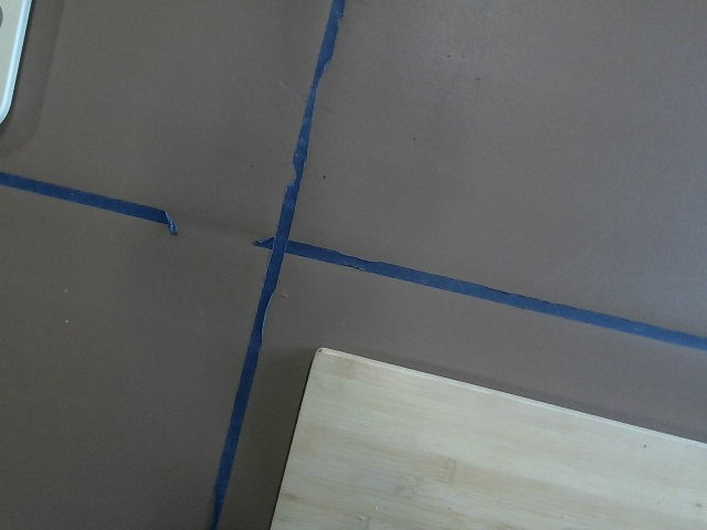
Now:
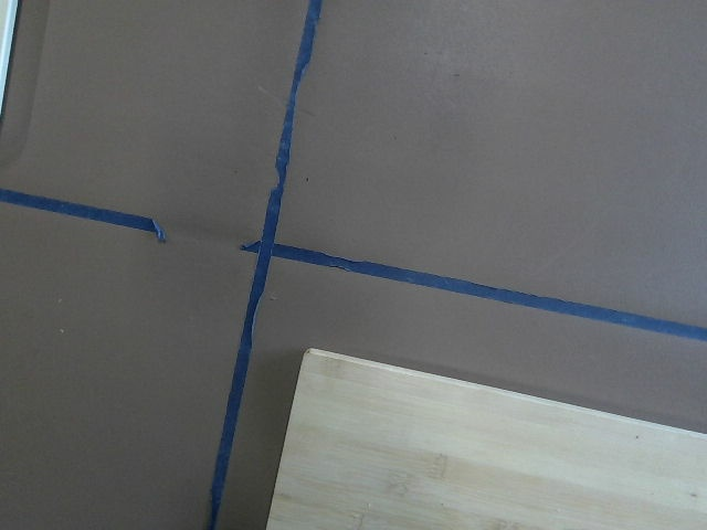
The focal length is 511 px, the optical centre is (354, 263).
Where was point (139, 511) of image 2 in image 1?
[140, 509]
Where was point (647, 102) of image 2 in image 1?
[665, 113]
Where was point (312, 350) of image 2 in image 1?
[323, 349]
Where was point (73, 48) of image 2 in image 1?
[90, 33]
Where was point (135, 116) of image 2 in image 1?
[151, 105]
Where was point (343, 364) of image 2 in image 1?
[354, 365]
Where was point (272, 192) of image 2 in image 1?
[288, 188]
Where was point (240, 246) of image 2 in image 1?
[253, 242]
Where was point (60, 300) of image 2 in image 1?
[66, 290]
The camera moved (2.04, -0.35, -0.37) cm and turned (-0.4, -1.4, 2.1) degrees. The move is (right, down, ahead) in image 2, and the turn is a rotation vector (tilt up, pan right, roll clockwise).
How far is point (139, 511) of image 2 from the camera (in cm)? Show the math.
Match in image 1: (140, 509)
Lens distortion: small
Without the rotation = (140, 509) rotated by (0.4, 1.4, -2.1) degrees = (164, 510)
Shift in x = 164 - 139 = 25 px
Pixels from centre = 164 - 354 = -190 px
Depth = (focal length * move right - pixels from centre * move ahead) / shift = (511 * 2.04 - (-190) * (-0.37)) / 25 = (1042.44 - 70.3) / 25 = 972.14 / 25 = 38.9 cm
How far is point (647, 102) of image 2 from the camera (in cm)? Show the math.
Match in image 1: (665, 113)
Lens distortion: small
Without the rotation = (665, 113) rotated by (0.4, 1.4, -2.1) degrees = (677, 95)
Shift in x = 677 - 647 = 30 px
Pixels from centre = 677 - 354 = 323 px
Depth = (focal length * move right - pixels from centre * move ahead) / shift = (511 * 2.04 - 323 * (-0.37)) / 30 = (1042.44 - (-119.51)) / 30 = 1161.95 / 30 = 38.7 cm
